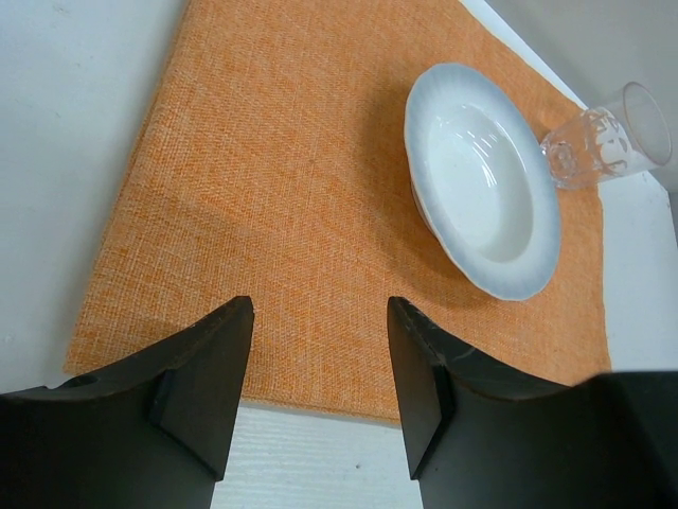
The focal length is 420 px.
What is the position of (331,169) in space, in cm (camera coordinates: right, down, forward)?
(-0.7, -5.6, 25.5)

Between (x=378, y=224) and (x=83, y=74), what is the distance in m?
0.176

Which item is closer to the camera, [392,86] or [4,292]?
[4,292]

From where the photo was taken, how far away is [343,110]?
0.891ft

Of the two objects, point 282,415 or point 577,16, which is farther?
point 577,16

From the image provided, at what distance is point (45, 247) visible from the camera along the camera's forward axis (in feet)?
0.552

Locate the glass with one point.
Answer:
[599, 138]

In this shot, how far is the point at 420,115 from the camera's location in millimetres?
272

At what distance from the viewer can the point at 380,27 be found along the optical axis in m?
0.311

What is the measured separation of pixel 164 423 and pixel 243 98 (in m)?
0.192

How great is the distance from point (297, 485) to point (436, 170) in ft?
0.742

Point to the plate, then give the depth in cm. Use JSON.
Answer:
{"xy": [482, 196], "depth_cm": 34.0}

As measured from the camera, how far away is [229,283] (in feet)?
0.646

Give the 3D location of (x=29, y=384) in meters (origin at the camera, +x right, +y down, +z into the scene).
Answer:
(-0.119, 0.047, 0.157)

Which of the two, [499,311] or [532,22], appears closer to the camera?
[499,311]

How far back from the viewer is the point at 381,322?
251mm

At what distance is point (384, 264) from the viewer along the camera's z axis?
265mm

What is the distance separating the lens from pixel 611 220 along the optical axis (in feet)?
1.747

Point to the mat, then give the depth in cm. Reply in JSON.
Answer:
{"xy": [286, 180], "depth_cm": 23.3}

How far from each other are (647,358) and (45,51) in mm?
637
